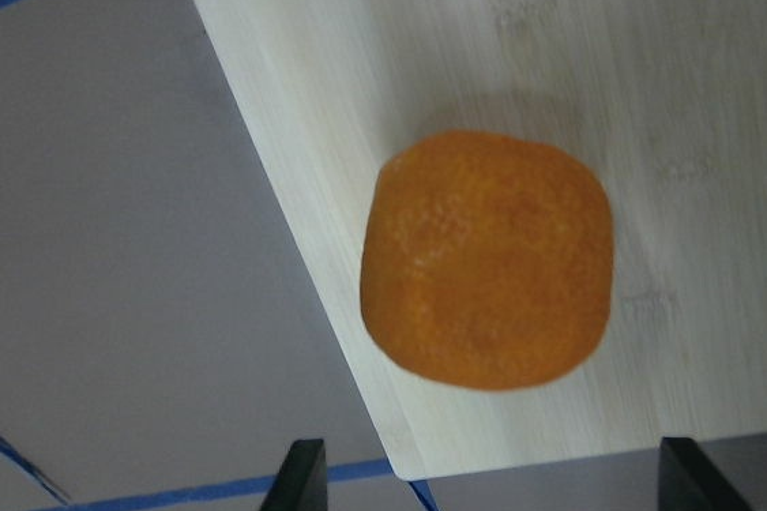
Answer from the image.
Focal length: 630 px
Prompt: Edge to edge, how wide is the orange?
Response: 6.6cm

